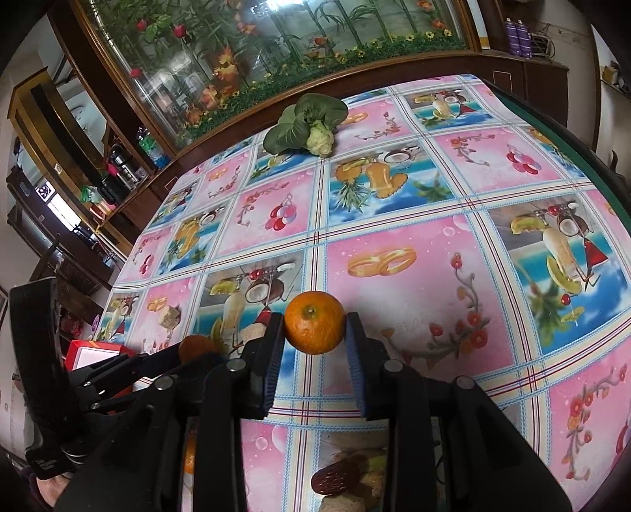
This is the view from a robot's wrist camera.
How far does the camera sit from the bright orange tangerine at column 314, row 327, in cm? Reply in plain English.

The range from the camera to the bright orange tangerine at column 314, row 327 is 11.0 centimeters.

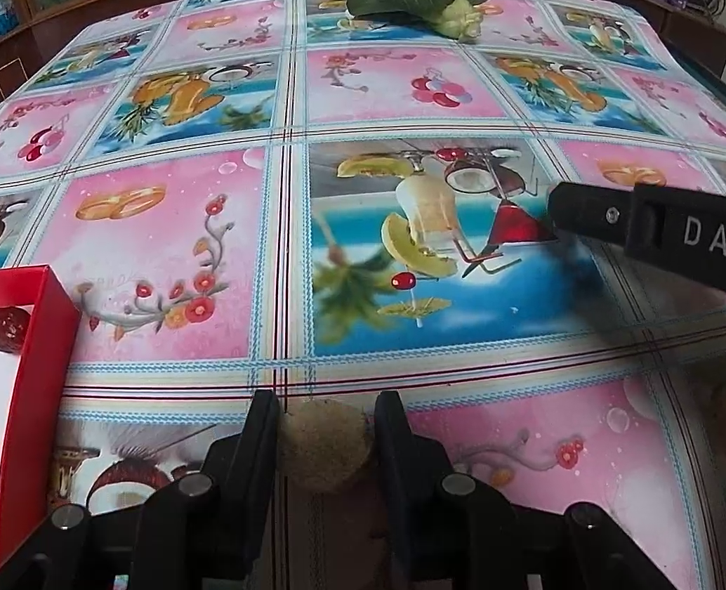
How far does the camera sit from the rough tan chunk at column 325, row 449, in cm? Reply in plain English.

The range from the camera to the rough tan chunk at column 325, row 449 is 10.1 centimeters.

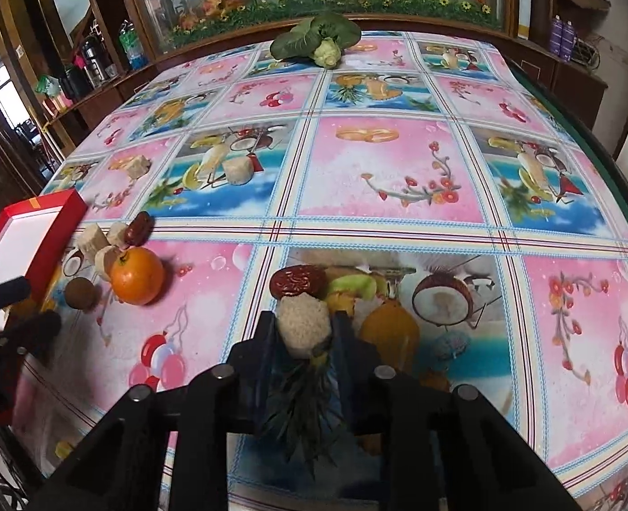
How far does the camera sit from the orange at column 136, row 275, in cm? Reply in plain English.

The range from the camera to the orange at column 136, row 275 is 13.1 centimeters.

